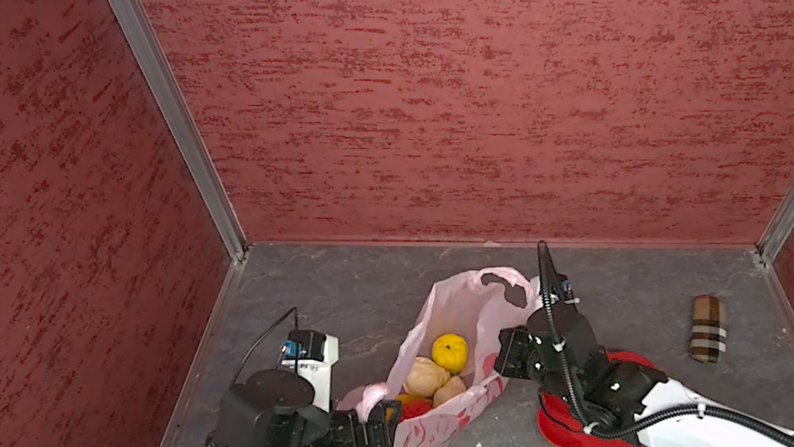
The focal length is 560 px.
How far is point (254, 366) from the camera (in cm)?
104.0
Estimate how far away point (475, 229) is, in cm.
124.4
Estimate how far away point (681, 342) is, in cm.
108.0
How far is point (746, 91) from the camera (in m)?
0.986
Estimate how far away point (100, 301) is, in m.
0.817
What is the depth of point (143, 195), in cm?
93.0
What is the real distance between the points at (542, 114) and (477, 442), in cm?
59.6
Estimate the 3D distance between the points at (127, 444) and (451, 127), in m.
0.769
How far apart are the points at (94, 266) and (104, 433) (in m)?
0.252
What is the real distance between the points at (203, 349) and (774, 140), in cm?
120.0
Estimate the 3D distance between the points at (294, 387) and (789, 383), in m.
0.921
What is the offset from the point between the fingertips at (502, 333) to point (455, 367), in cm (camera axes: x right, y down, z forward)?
-7.7, 7.0, 16.0
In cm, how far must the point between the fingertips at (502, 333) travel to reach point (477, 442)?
22.4
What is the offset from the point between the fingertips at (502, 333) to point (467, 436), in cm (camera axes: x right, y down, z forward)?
-5.5, 18.3, 11.7
